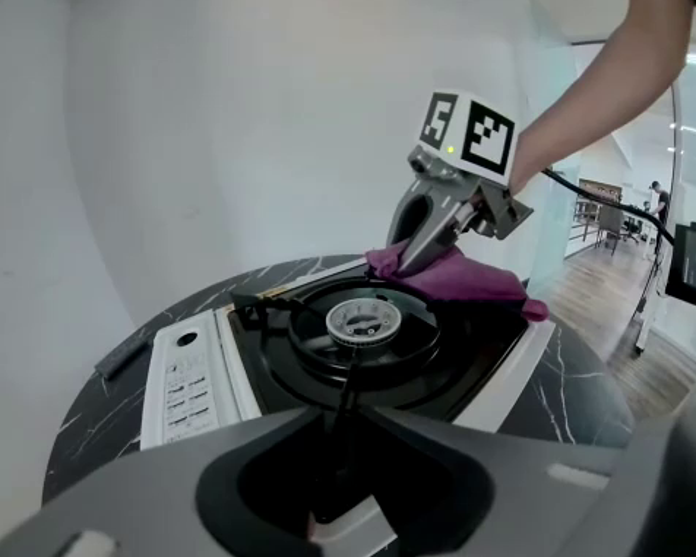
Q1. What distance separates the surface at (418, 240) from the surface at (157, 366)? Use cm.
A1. Approximately 27.9cm.

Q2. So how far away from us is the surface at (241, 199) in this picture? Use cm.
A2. Approximately 70.5cm.

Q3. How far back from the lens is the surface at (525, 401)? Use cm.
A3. Approximately 17.3cm.

